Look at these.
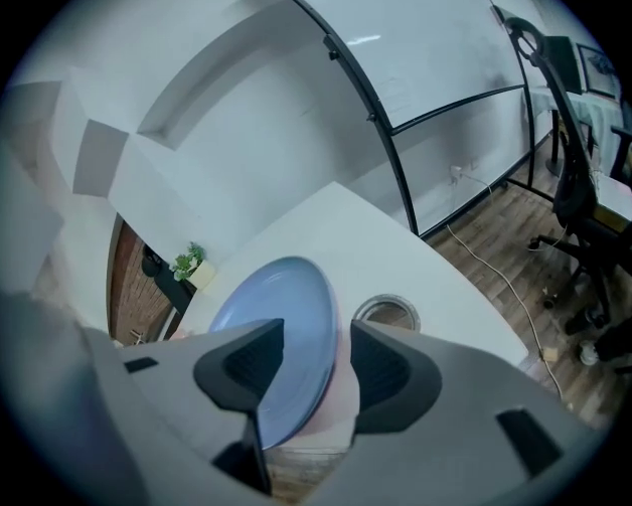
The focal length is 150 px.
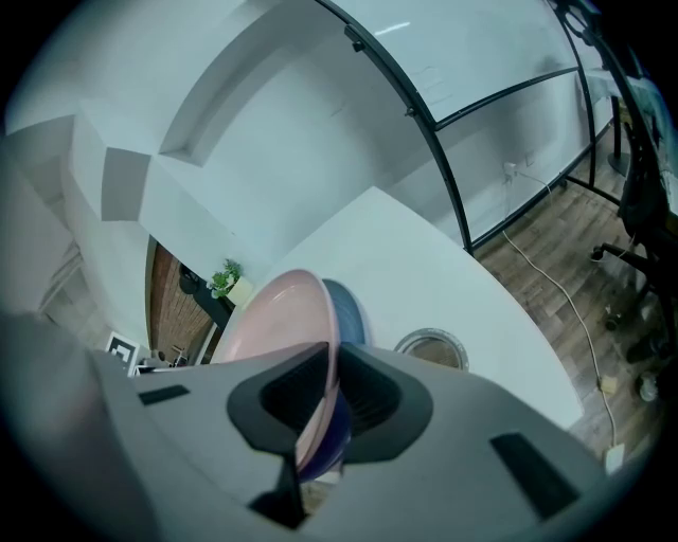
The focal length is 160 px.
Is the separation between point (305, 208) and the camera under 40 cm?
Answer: no
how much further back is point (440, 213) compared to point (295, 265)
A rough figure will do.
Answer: The front-to-back separation from point (295, 265) back to point (440, 213) is 22 cm.
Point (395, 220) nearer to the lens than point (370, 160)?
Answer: yes
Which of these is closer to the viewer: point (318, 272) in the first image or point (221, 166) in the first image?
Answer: Comparing how far point (318, 272) in the first image and point (221, 166) in the first image are from the camera, the nearer is point (318, 272) in the first image.
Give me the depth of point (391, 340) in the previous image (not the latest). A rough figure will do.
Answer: The depth of point (391, 340) in the previous image (not the latest) is 7 cm.
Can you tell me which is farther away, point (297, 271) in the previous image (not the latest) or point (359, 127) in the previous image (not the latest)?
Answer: Of point (297, 271) in the previous image (not the latest) and point (359, 127) in the previous image (not the latest), the more remote from the camera is point (359, 127) in the previous image (not the latest).
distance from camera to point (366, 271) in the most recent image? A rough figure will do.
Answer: The z-distance from the camera to point (366, 271) in the most recent image is 25 cm.
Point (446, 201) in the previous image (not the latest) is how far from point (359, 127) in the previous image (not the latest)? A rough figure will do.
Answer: The real-world distance between point (359, 127) in the previous image (not the latest) and point (446, 201) in the previous image (not the latest) is approximately 74 cm.
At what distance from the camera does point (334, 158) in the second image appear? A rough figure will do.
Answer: Point (334, 158) in the second image is at a depth of 58 cm.
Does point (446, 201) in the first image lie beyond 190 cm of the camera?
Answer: no
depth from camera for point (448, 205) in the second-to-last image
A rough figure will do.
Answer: Along the camera's viewing axis, point (448, 205) in the second-to-last image is 81 cm out.
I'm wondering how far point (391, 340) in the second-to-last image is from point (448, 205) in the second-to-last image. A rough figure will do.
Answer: Measured in 3D, the distance from point (448, 205) in the second-to-last image to point (391, 340) in the second-to-last image is 119 cm.
